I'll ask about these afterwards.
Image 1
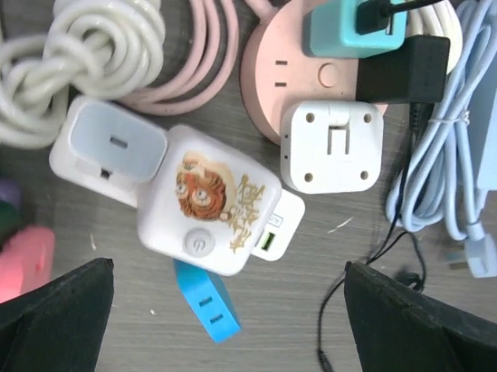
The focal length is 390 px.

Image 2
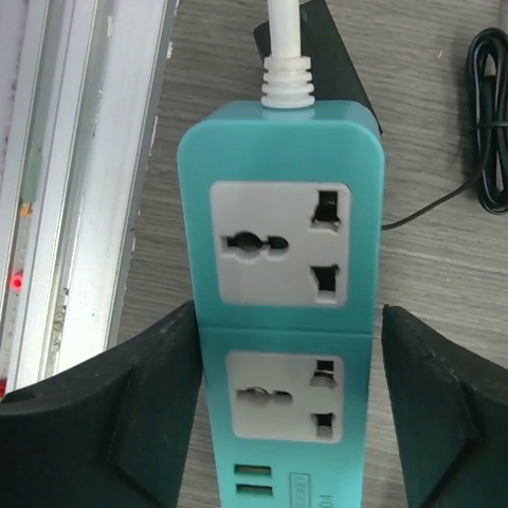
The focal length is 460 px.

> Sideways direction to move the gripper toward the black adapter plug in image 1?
Right
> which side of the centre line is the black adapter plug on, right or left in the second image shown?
Right
